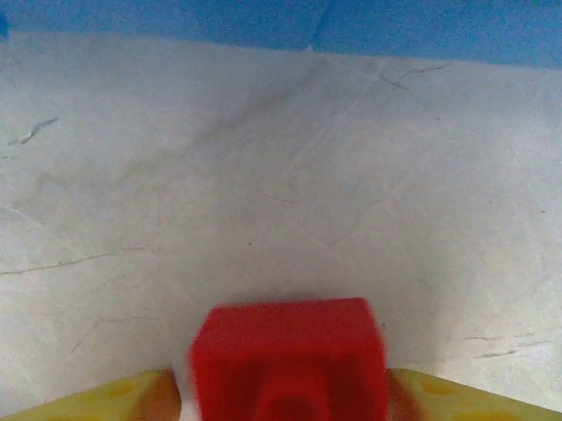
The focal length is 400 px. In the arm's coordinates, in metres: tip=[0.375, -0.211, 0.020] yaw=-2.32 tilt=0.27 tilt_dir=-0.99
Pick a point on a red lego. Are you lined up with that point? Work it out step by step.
Red lego: pixel (290, 373)
Going straight down, the gripper lands at: (275, 390)
Error right in the image ≈ 0.001 m
Error up in the image ≈ 0.018 m
Image right, in the arm's axes = (cos(yaw), sin(yaw)) = (cos(-2.32), sin(-2.32)) = (-0.681, -0.732)
Image up, in the arm's axes = (-sin(yaw), cos(yaw)) = (0.732, -0.681)
Move = error right × image right + error up × image up = 0.001 × (-0.681, -0.732) + 0.018 × (0.732, -0.681) = (0.012, -0.013) m
Target = tip + move = (0.375, -0.211) + (0.012, -0.013) = (0.387, -0.224) m
Length of the move = √(0.012² + (-0.013)²) = 0.018 m
Lined up (within 0.02 m)? 0.018 < 0.02, so yes
